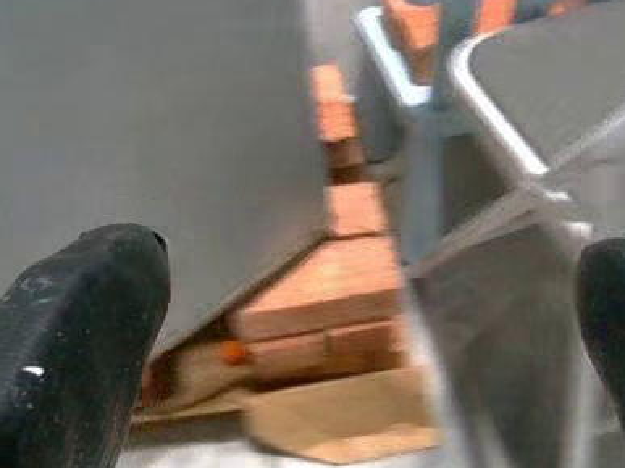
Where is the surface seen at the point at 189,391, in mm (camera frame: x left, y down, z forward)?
(173, 222, 931)

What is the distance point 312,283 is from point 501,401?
30.3 centimetres

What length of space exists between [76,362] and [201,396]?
2.914ft

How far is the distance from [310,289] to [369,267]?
0.08 metres

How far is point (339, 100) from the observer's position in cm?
103.0

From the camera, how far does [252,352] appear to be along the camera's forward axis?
0.85 metres

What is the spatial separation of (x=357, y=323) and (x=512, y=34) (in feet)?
1.31

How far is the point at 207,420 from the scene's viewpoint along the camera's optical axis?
2.990ft

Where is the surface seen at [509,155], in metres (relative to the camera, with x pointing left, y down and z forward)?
(-0.180, -0.072, 0.595)

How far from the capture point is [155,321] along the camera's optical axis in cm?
9.9

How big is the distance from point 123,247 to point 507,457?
2.748 ft

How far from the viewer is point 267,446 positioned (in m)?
0.88

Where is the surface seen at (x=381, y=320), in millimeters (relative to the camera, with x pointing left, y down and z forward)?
(-90, 112, 856)

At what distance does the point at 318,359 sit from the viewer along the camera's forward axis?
2.899ft

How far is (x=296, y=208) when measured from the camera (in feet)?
2.77

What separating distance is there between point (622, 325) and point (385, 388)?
2.622 feet

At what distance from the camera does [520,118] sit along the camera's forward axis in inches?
25.11

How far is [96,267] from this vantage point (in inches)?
3.12
